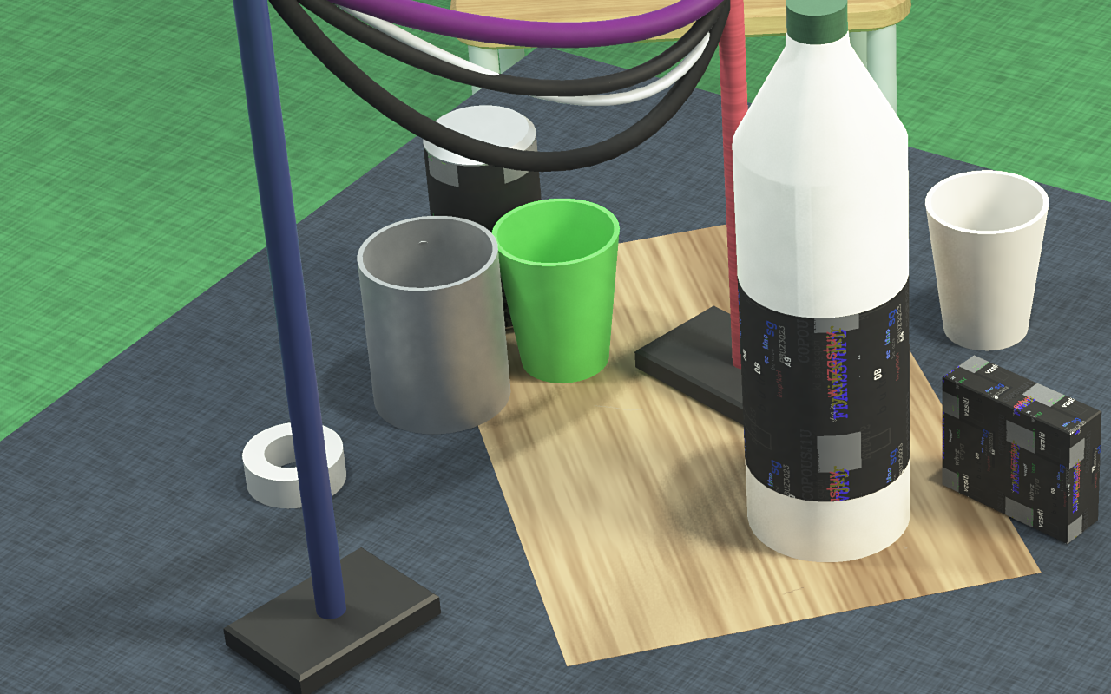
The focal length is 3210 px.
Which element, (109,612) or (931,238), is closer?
(109,612)

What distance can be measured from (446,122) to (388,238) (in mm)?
88

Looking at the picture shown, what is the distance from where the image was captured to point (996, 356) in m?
1.851

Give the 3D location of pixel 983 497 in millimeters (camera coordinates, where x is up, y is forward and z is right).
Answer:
(-81, 1729, 231)

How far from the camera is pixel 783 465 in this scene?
1674mm

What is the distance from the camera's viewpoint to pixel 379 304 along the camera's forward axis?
5.862 feet

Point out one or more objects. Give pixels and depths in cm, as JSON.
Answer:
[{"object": "mug", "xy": [435, 324], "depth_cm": 178.1}]

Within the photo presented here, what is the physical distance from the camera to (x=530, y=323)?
1.834 meters

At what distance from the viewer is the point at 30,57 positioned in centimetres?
402.5

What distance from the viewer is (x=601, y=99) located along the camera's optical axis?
65.43 inches

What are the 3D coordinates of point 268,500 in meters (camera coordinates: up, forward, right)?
(-0.085, 1.774, -0.159)

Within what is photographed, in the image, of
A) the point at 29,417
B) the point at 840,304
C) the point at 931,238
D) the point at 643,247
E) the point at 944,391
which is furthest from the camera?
the point at 29,417

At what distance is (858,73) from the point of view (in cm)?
157.6

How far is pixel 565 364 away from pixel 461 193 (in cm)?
11.6

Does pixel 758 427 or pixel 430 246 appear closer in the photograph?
pixel 758 427

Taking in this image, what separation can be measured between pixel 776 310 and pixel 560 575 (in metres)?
0.197

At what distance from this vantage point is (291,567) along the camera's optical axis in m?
1.728

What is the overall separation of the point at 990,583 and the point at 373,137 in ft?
7.216
